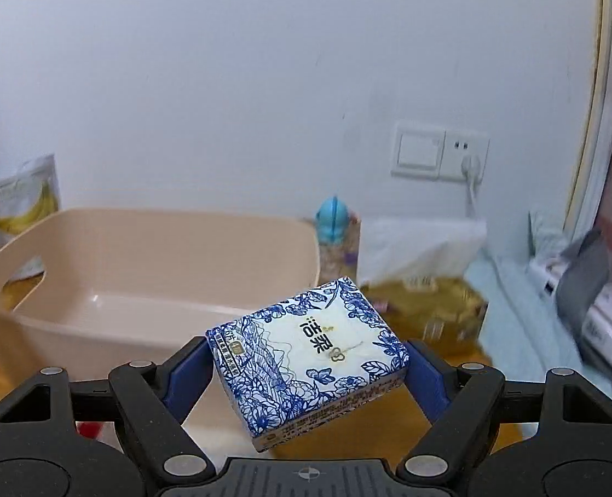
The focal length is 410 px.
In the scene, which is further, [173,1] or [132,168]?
[132,168]

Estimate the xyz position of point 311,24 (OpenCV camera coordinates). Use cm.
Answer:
(0.7, -34.6, 56.4)

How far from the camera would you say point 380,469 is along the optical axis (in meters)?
0.056

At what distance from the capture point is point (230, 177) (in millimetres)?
675

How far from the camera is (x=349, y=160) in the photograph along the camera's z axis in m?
0.668

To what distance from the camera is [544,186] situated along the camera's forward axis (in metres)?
0.692

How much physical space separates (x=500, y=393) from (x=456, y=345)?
0.334 metres

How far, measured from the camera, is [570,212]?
2.325ft

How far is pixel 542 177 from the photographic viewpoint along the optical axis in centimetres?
68.4

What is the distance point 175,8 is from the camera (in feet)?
1.779

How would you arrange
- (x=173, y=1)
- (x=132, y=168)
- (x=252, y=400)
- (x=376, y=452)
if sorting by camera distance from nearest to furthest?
1. (x=252, y=400)
2. (x=376, y=452)
3. (x=173, y=1)
4. (x=132, y=168)

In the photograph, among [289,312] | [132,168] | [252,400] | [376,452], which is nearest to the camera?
[252,400]

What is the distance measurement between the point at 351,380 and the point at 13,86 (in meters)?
0.792

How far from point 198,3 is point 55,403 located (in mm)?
639

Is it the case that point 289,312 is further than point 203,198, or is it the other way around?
point 203,198

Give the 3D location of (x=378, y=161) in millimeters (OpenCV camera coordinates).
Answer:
(121, -146, 669)

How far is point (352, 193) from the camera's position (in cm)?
69.3

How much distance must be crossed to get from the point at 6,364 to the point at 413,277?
38.7cm

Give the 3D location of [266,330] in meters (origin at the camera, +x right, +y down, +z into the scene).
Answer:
(-0.013, 0.027, 0.133)

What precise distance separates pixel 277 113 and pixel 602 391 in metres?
0.630

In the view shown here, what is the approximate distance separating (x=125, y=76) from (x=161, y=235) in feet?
1.145

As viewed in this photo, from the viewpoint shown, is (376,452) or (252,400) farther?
(376,452)

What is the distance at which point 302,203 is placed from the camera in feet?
2.299
